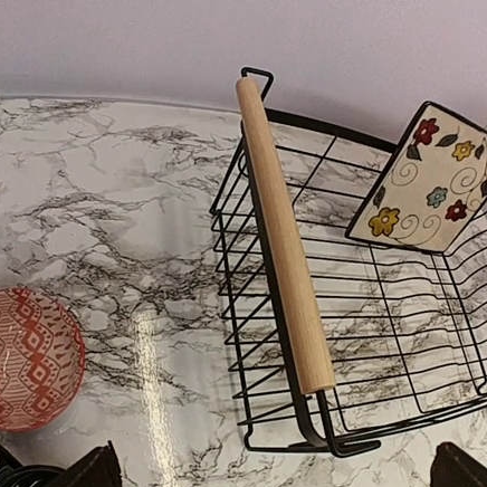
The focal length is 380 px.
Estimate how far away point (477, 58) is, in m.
0.571
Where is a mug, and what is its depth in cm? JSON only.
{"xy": [21, 480], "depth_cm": 18.2}
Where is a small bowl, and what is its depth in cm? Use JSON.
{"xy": [16, 349], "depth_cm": 28.1}
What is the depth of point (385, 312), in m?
0.497
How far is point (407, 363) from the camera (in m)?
0.470
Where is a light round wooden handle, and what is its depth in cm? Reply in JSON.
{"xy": [309, 346], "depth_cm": 18.5}
